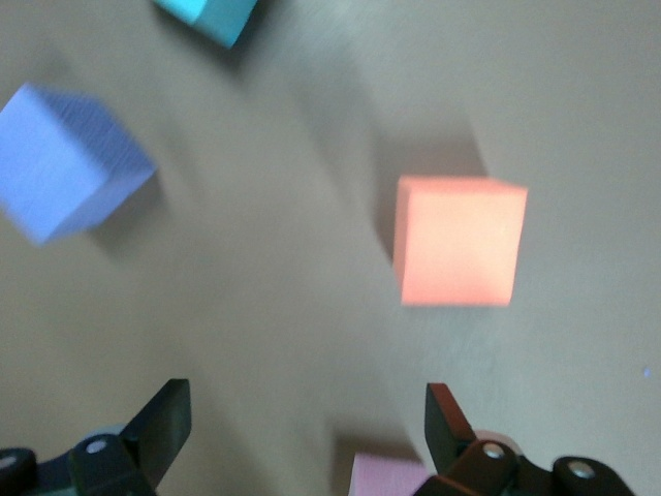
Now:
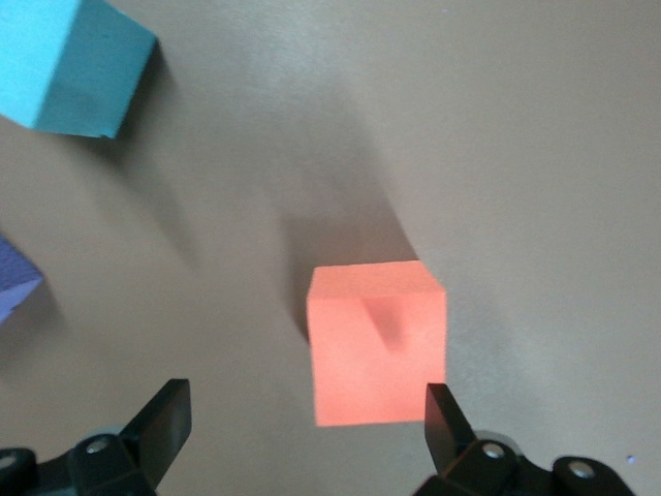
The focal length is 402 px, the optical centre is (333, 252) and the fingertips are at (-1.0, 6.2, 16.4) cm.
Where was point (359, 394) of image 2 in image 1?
[442, 276]
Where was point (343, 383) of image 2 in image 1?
[429, 267]
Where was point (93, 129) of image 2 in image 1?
[226, 31]
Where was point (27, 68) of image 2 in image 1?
out of view
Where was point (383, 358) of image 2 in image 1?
[466, 246]
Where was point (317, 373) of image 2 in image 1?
[408, 255]
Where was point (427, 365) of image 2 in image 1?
[503, 255]
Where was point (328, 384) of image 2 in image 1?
[417, 267]
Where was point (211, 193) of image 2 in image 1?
[313, 105]
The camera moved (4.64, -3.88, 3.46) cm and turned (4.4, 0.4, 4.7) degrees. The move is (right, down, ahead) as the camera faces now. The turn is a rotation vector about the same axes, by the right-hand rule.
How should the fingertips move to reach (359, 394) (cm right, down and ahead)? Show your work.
Match in image 1: (442, 276)
Lens distortion: small
With the camera's turn undone = (442, 276) rotated by (-4.4, -0.4, -4.7) degrees = (443, 298)
Parallax in y = 298 - 394 = -96 px
Pixels from centre = 298 - 252 = 46 px
Depth = (focal length · move down - pixels from centre · move ahead) / parallax = (402 · (-3.88) - 46 · 3.46) / (-96) = (-1559.76 - 159.16) / (-96) = -1718.92 / (-96) = 17.9 cm
Right of the camera = (x - centre x) · depth / focal length = (359 - 333) · 17.9 / 402 = 1.2 cm
Down from the camera = (y - centre y) · depth / focal length = (394 - 252) · 17.9 / 402 = 6.3 cm
From the fingertips = (right, down, depth) - fingertips = (1.2, 6.3, 17.9) - (-1.0, 6.2, 16.4) = (2.2, 0.1, 1.5) cm
Between the fingers? maybe
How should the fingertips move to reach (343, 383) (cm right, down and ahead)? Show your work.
Match in image 1: (429, 267)
Lens distortion: small
With the camera's turn undone = (429, 267) rotated by (-4.4, -0.4, -4.7) degrees = (429, 290)
Parallax in y = 290 - 383 = -93 px
Pixels from centre = 290 - 252 = 38 px
Depth = (focal length · move down - pixels from centre · move ahead) / parallax = (402 · (-3.88) - 38 · 3.46) / (-93) = (-1559.76 - 131.48) / (-93) = -1691.24 / (-93) = 18.2 cm
Right of the camera = (x - centre x) · depth / focal length = (343 - 333) · 18.2 / 402 = 0.5 cm
Down from the camera = (y - centre y) · depth / focal length = (383 - 252) · 18.2 / 402 = 5.9 cm
From the fingertips = (right, down, depth) - fingertips = (0.5, 5.9, 18.2) - (-1.0, 6.2, 16.4) = (1.5, -0.3, 1.8) cm
Between the fingers? no
